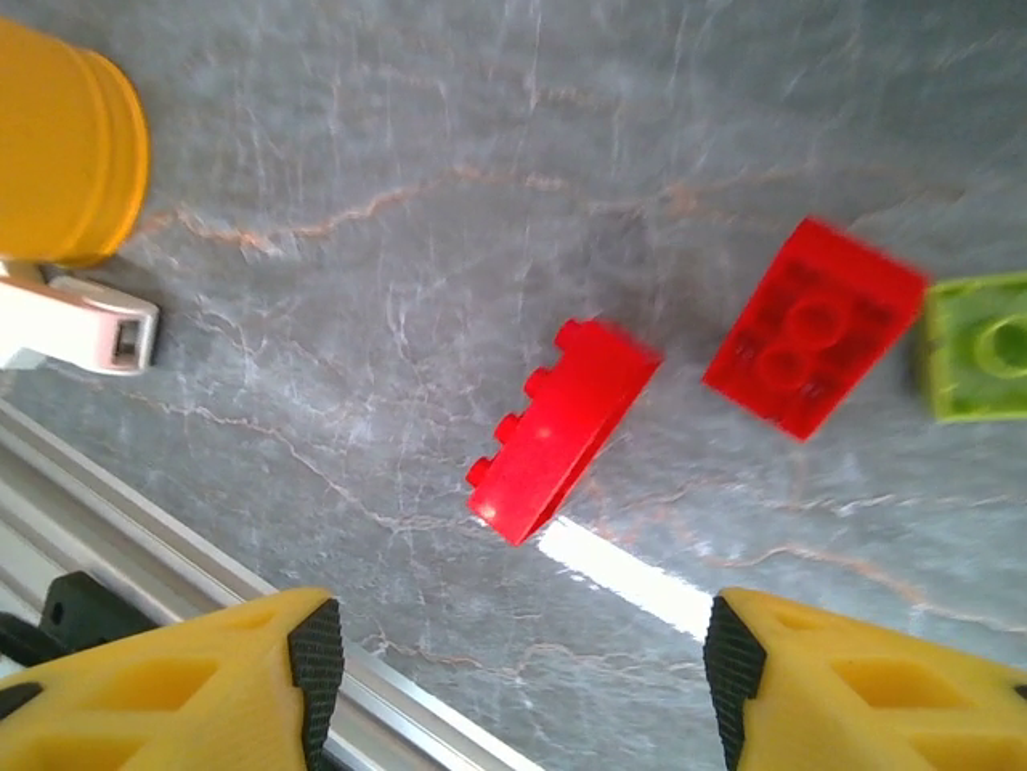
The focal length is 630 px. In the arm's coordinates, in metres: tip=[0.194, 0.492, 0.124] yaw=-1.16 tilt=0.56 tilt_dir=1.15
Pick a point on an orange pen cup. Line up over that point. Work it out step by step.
Orange pen cup: at (66, 145)
Where the gripper would land: (655, 482)
Gap right in the picture ~ -0.207 m
Gap up in the picture ~ 0.115 m
Picture right, in the arm's axes = (cos(yaw), sin(yaw)) = (cos(-1.16), sin(-1.16)) = (0.399, -0.917)
Picture up, in the arm's axes = (-sin(yaw), cos(yaw)) = (0.917, 0.399)
Move = gap right * picture right + gap up * picture up = -0.207 * (0.399, -0.917) + 0.115 * (0.917, 0.399) = (0.023, 0.236) m
New position = tip + move = (0.194, 0.492) + (0.023, 0.236) = (0.217, 0.728) m
Length of the move = sqrt(0.023**2 + 0.236**2) = 0.237 m
Lined up before moving (within 0.02 m)? 0.237 >= 0.02, so no
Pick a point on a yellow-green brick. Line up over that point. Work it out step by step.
Yellow-green brick: at (979, 346)
Where the gripper would land: (655, 482)
Gap right in the picture ~ 0.076 m
Gap up in the picture ~ 0.041 m
Picture right, in the arm's axes = (cos(yaw), sin(yaw)) = (cos(-1.16), sin(-1.16)) = (0.399, -0.917)
Picture up, in the arm's axes = (-sin(yaw), cos(yaw)) = (0.917, 0.399)
Move = gap right * picture right + gap up * picture up = 0.076 * (0.399, -0.917) + 0.041 * (0.917, 0.399) = (0.068, -0.053) m
New position = tip + move = (0.194, 0.492) + (0.068, -0.053) = (0.262, 0.439) m
Length of the move = sqrt(0.068**2 + (-0.053)**2) = 0.086 m
Lined up before moving (within 0.02 m)? 0.086 >= 0.02, so no
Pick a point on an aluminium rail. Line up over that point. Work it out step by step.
Aluminium rail: at (211, 554)
Where the gripper would land: (655, 482)
Gap right in the picture ~ -0.180 m
Gap up in the picture ~ -0.044 m
Picture right, in the arm's axes = (cos(yaw), sin(yaw)) = (cos(-1.16), sin(-1.16)) = (0.399, -0.917)
Picture up, in the arm's axes = (-sin(yaw), cos(yaw)) = (0.917, 0.399)
Move = gap right * picture right + gap up * picture up = -0.180 * (0.399, -0.917) + (-0.044) * (0.917, 0.399) = (-0.112, 0.148) m
New position = tip + move = (0.194, 0.492) + (-0.112, 0.148) = (0.082, 0.640) m
Length of the move = sqrt((-0.112)**2 + 0.148**2) = 0.186 m
Lined up before moving (within 0.02 m)? 0.186 >= 0.02, so no
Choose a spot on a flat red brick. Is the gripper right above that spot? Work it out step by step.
Flat red brick: at (814, 326)
Where the gripper would land: (655, 482)
Gap right in the picture ~ 0.042 m
Gap up in the picture ~ 0.046 m
Picture right, in the arm's axes = (cos(yaw), sin(yaw)) = (cos(-1.16), sin(-1.16)) = (0.399, -0.917)
Picture up, in the arm's axes = (-sin(yaw), cos(yaw)) = (0.917, 0.399)
Move = gap right * picture right + gap up * picture up = 0.042 * (0.399, -0.917) + 0.046 * (0.917, 0.399) = (0.059, -0.020) m
New position = tip + move = (0.194, 0.492) + (0.059, -0.020) = (0.253, 0.472) m
Length of the move = sqrt(0.059**2 + (-0.020)**2) = 0.062 m
Lined up (within 0.02 m)? 0.062 >= 0.02, so no
